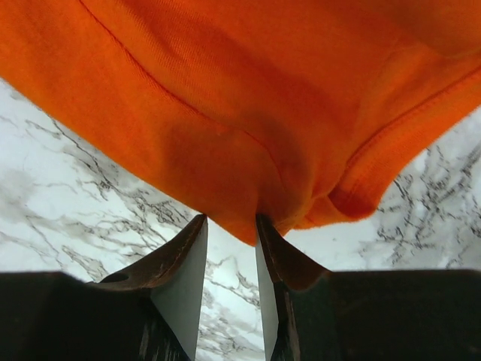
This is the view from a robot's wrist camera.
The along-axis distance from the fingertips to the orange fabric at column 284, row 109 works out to 1.7 cm.
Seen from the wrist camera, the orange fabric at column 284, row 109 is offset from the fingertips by 2.3 cm to the right.
